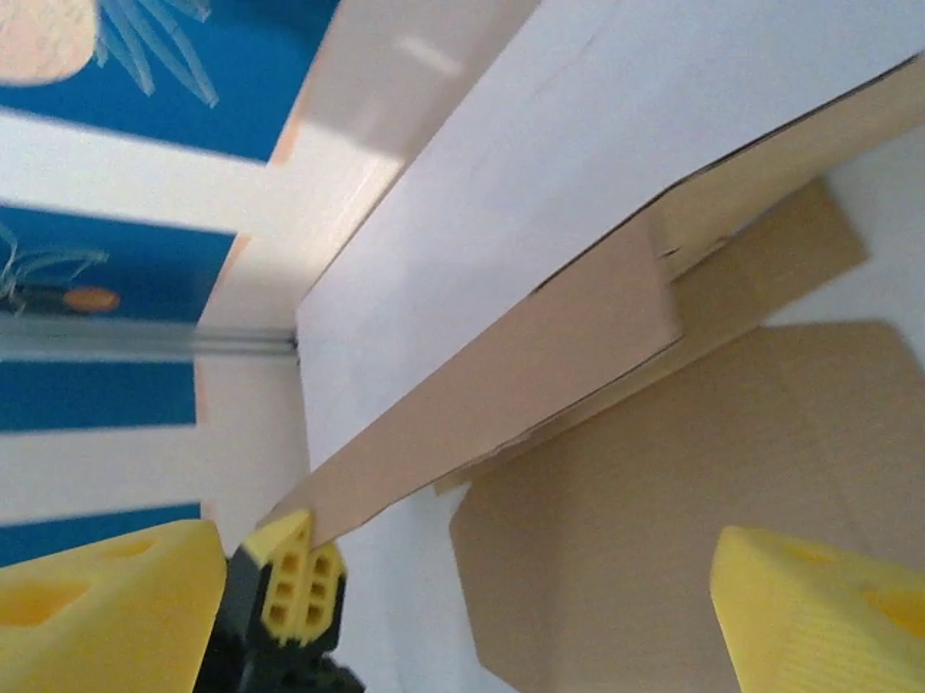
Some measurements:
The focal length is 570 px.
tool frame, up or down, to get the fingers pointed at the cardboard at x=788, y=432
down
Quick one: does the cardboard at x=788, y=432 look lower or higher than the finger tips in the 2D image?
higher
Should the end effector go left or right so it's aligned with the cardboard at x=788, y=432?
right
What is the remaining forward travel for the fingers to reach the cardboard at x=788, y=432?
15.1 centimetres
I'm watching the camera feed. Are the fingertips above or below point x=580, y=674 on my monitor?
above
